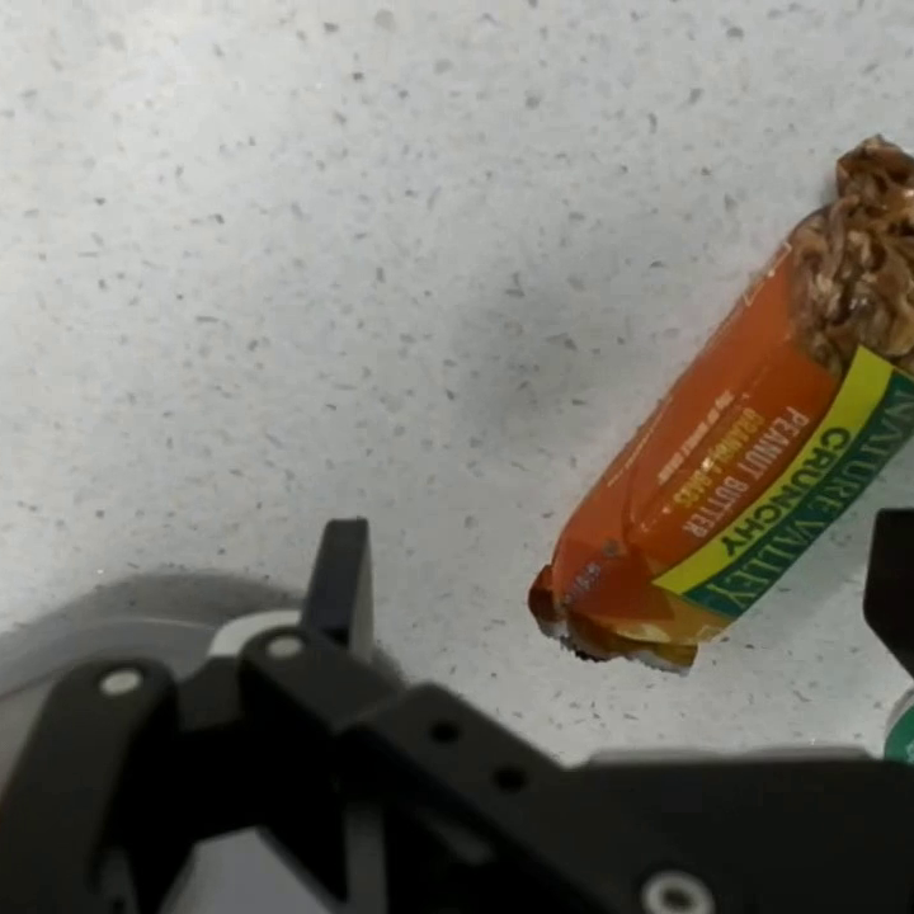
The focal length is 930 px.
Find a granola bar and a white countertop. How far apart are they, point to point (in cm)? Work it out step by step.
Granola bar: pixel (743, 444), depth ≈ 18.0 cm
White countertop: pixel (5, 317), depth ≈ 20.9 cm
Offset in the image plane ≈ 16.0 cm
Depth offset = 20.9 - 18.0 = 2.9 cm
Straight-line distance = sqrt(offset in the image plane^2 + depth offset^2) = sqrt(16.0^2 + 2.9^2) = 16.3 cm
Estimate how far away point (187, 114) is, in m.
0.182
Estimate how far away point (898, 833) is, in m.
0.084
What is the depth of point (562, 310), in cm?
19.7
